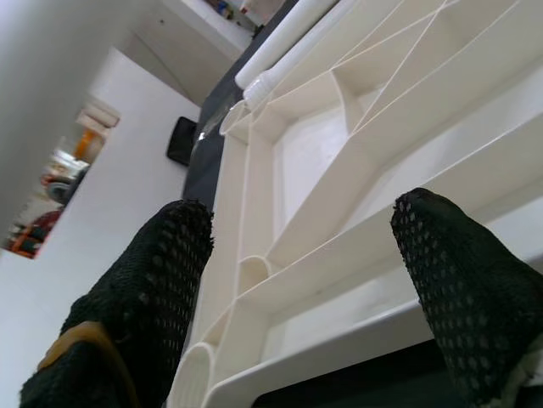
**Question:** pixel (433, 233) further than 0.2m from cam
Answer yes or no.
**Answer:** no

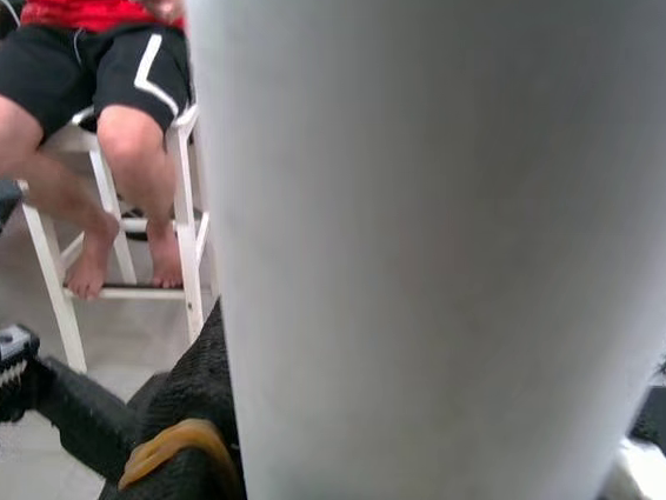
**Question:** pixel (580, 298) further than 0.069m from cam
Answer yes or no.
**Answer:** no

